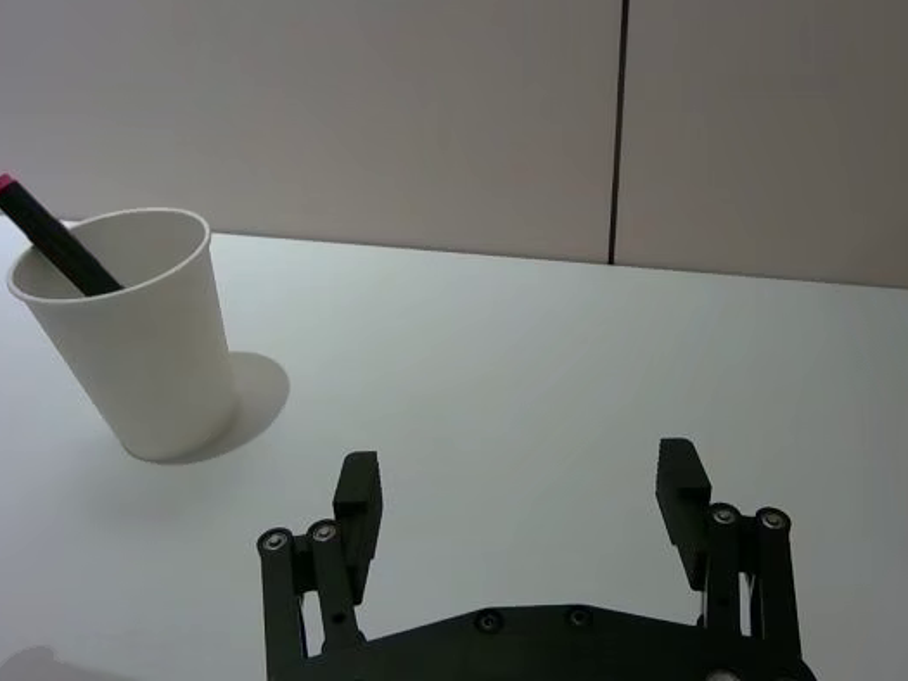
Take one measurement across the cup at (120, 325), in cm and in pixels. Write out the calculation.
True size ~ 13.0 cm
Edges: (102, 214), (142, 458)
Size in the image = sqrt((142 - 102)**2 + (458 - 214)**2) = 247 px
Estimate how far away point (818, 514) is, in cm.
32.8
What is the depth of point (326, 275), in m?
0.51
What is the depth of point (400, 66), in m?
0.46
